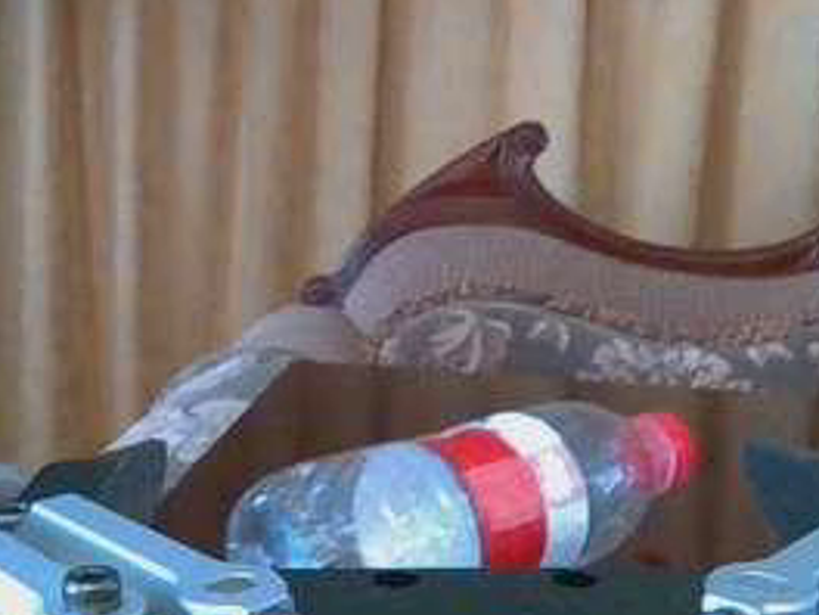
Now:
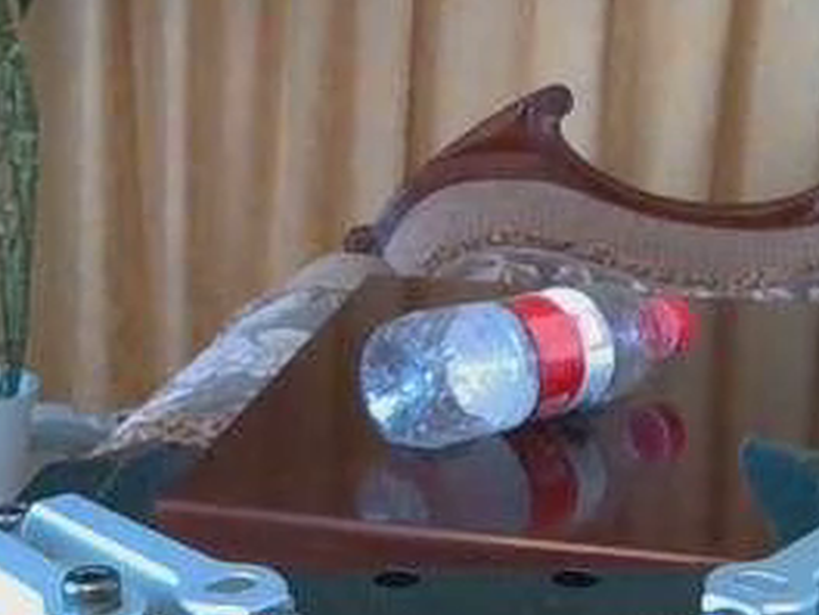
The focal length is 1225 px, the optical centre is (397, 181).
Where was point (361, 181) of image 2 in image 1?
[324, 226]
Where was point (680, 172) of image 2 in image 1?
[665, 215]
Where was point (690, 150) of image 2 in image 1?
[675, 191]
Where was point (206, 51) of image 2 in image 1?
[158, 86]
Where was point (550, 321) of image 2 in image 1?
[504, 467]
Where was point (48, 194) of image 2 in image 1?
out of view
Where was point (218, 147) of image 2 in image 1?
[171, 189]
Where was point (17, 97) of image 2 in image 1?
out of view
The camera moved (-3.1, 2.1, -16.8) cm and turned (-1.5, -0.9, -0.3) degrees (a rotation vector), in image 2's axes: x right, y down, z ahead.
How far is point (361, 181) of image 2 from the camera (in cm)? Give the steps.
Same point in image 1: (324, 226)
Lens distortion: small
Corrected for the turn = (324, 226) rotated by (1.5, 0.9, 0.3) degrees = (343, 194)
Parallax in x = 343 − 361 = -18 px
Pixels from centre = 343 − 397 = -54 px
Depth = (focal length × move right − pixels from centre × move ahead) ÷ parallax = (1225 × (-3.1) − (-54) × (-16.8)) ÷ (-18) = (-3797.5 − 907.2) ÷ (-18) = -4704.7 ÷ (-18) = 261.4 cm
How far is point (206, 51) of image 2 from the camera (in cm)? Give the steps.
Same point in image 1: (158, 86)
Lens distortion: small
Corrected for the turn = (158, 86) rotated by (1.5, 0.9, 0.3) degrees = (178, 53)
Parallax in x = 178 − 206 = -28 px
Pixels from centre = 178 − 397 = -219 px
Depth = (focal length × move right − pixels from centre × move ahead) ÷ parallax = (1225 × (-3.1) − (-219) × (-16.8)) ÷ (-28) = (-3797.5 − 3679.2) ÷ (-28) = -7476.7 ÷ (-28) = 267.0 cm
